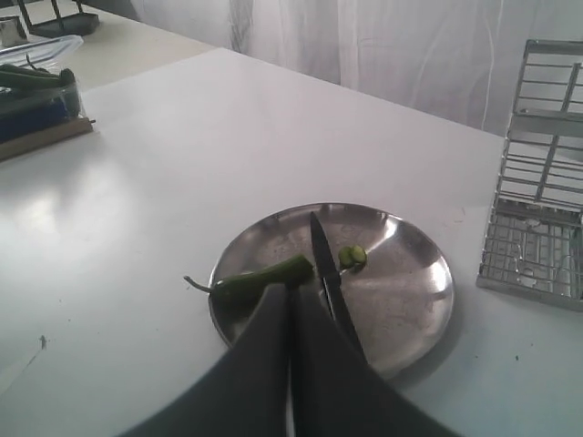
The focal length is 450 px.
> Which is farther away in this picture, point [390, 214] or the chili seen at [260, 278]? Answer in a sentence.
As for point [390, 214] and the chili seen at [260, 278], the farther away is point [390, 214].
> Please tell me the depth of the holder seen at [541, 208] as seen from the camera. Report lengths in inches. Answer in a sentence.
The image puts the holder seen at [541, 208] at a depth of 21.8 inches.
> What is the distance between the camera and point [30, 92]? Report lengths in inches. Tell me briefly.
The camera's distance to point [30, 92] comes out to 30.9 inches.
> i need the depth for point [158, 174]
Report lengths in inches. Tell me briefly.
Along the camera's viewing axis, point [158, 174] is 28.9 inches out.
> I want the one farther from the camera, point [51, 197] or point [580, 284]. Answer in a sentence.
Ranking point [51, 197] and point [580, 284] by depth, the farther comes out as point [51, 197].
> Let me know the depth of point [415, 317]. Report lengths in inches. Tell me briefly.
Point [415, 317] has a depth from the camera of 17.2 inches.
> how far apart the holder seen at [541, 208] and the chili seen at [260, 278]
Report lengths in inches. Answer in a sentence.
Taking depth into account, the holder seen at [541, 208] and the chili seen at [260, 278] are 14.0 inches apart.
